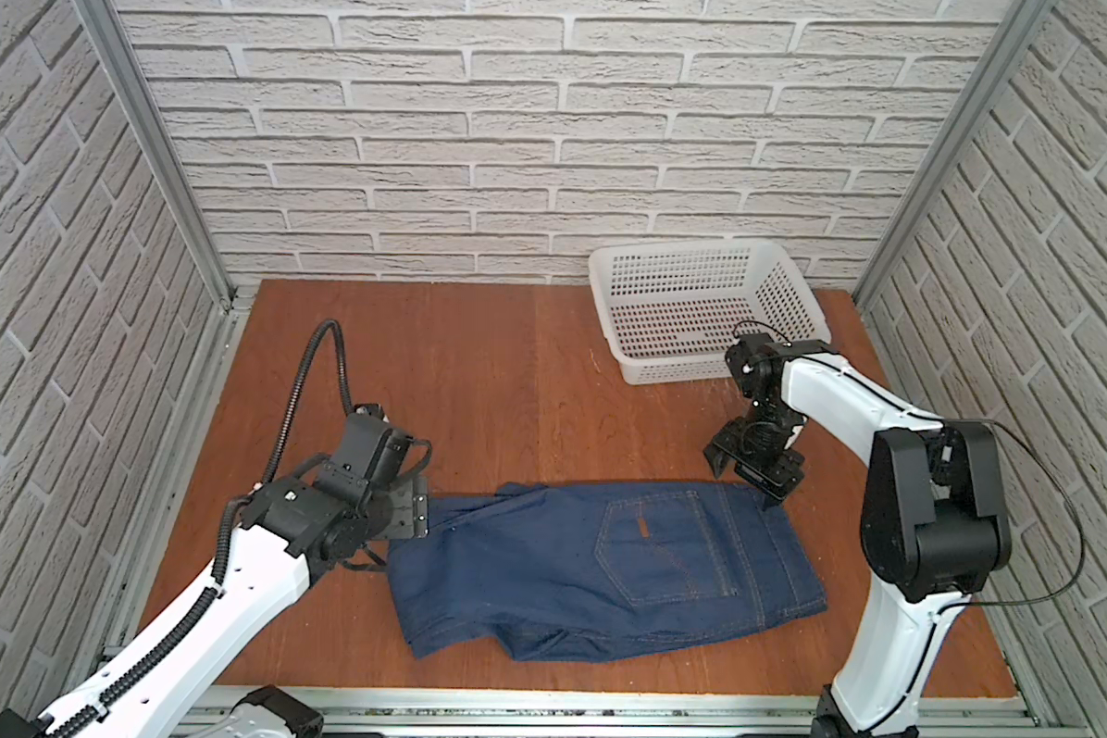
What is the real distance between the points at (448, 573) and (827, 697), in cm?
43.3
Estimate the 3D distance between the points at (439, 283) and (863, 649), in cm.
89.0
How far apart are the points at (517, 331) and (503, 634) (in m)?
0.535
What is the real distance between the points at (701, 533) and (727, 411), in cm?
25.5
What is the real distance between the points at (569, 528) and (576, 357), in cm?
34.9
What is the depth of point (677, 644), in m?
0.833
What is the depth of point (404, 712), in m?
0.817
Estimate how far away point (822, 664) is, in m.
0.844
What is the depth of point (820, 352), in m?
0.730
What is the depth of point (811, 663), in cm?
84.3
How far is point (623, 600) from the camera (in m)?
0.855
